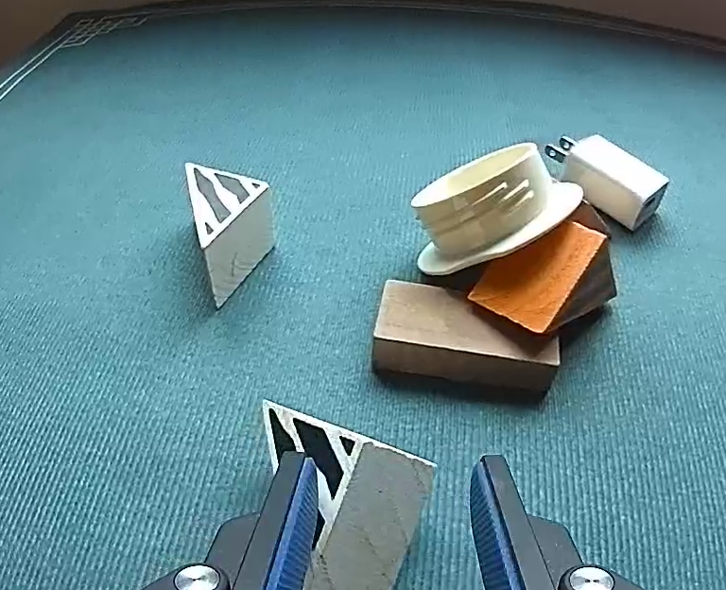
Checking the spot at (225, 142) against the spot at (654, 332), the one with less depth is the spot at (654, 332).
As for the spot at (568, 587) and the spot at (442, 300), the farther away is the spot at (442, 300).
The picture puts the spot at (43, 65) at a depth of 40.5 cm.
